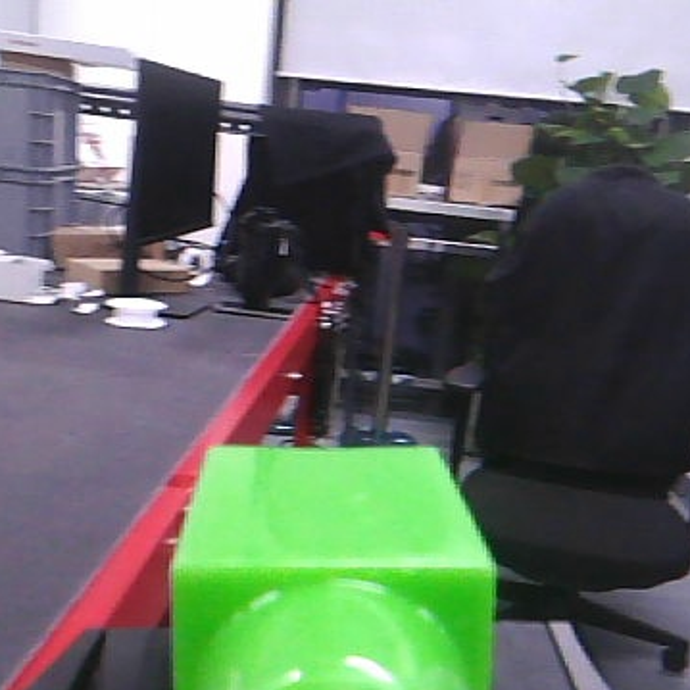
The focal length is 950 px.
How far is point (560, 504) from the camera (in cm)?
244.8
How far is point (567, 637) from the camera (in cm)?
11.3
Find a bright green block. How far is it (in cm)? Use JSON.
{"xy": [333, 567], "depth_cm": 8.8}
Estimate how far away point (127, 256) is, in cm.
185.8
